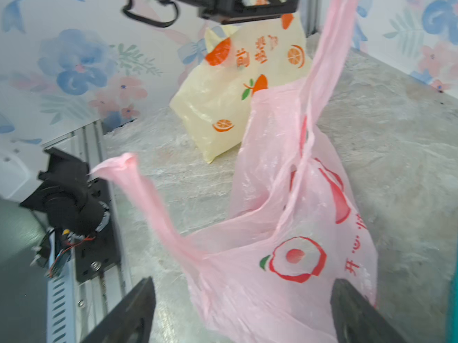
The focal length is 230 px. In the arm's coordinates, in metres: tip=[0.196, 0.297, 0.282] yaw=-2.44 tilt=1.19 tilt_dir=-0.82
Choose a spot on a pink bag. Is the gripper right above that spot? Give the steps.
Pink bag: at (264, 264)
Going straight down, the gripper lands at: (270, 339)
Error right in the image ≈ -0.002 m
Error up in the image ≈ 0.054 m
Image right, in the arm's axes = (cos(yaw), sin(yaw)) = (cos(-2.44), sin(-2.44)) = (-0.764, -0.645)
Image up, in the arm's axes = (-sin(yaw), cos(yaw)) = (0.645, -0.764)
Move = error right * image right + error up * image up = -0.002 * (-0.764, -0.645) + 0.054 * (0.645, -0.764) = (0.036, -0.040) m
Target = tip + move = (0.196, 0.297) + (0.036, -0.040) = (0.232, 0.257) m
Distance to move = sqrt(0.036^2 + (-0.040)^2) = 0.054 m
Lined up (within 0.02 m)? 0.054 >= 0.02, so no
